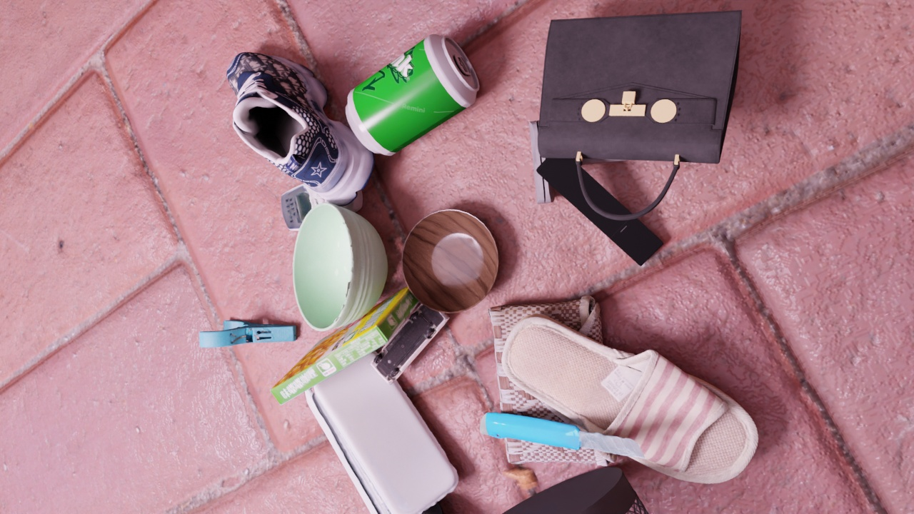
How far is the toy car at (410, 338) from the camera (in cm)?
79.2
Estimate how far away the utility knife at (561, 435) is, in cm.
67.4
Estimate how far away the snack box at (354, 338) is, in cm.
77.5
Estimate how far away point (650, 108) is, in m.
0.584
